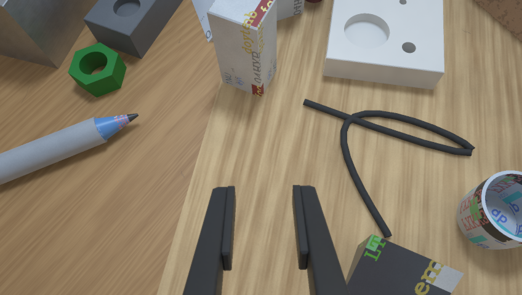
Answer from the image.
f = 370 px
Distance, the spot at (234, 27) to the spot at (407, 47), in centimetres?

12.9

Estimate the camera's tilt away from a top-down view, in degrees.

24

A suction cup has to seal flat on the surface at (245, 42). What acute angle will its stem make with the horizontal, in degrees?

0

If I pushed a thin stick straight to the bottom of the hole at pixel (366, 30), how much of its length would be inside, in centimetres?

0.7

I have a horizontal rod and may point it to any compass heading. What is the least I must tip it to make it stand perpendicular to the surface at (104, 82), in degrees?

0

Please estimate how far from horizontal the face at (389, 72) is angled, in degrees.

90

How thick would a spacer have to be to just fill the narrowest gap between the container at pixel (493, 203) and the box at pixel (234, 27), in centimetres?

14.4

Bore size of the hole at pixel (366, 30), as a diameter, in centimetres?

3.2

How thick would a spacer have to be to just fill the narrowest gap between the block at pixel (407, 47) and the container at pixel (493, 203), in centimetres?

7.5

